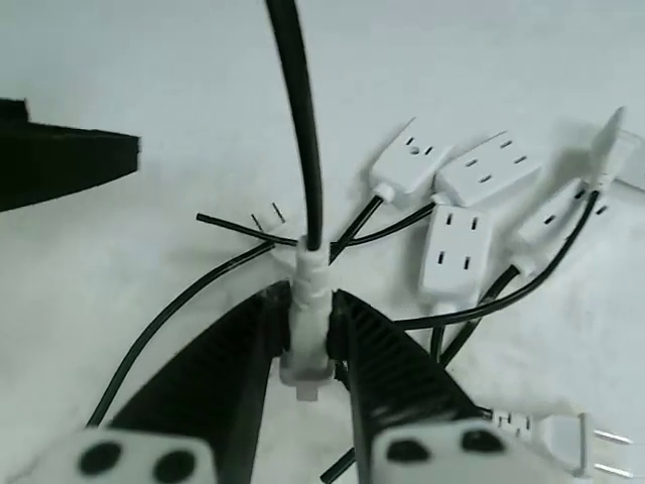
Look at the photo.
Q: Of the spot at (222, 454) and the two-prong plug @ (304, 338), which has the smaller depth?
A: spot at (222, 454)
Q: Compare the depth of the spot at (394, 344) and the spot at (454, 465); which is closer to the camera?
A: spot at (454, 465)
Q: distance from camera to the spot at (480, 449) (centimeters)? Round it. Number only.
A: 8
